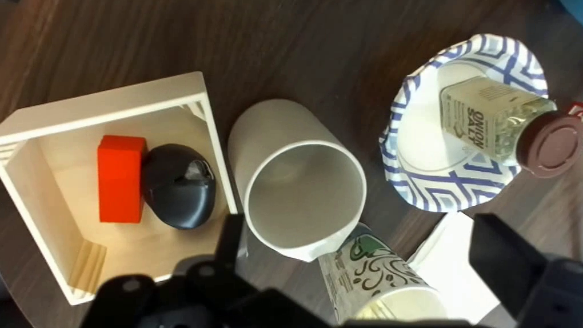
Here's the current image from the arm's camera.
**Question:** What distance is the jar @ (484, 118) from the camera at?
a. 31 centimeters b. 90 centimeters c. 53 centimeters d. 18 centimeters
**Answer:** a.

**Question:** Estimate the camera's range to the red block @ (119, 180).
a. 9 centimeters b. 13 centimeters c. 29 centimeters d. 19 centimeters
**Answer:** c.

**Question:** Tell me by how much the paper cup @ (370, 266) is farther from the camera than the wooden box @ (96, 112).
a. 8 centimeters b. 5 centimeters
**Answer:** a.

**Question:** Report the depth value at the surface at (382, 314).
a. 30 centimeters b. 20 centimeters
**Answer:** a.

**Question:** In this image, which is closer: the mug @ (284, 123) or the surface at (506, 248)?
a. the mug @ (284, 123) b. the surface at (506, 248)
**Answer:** b.

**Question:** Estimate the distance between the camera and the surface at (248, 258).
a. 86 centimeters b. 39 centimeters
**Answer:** b.

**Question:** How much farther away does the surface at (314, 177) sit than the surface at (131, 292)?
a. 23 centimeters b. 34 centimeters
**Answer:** a.

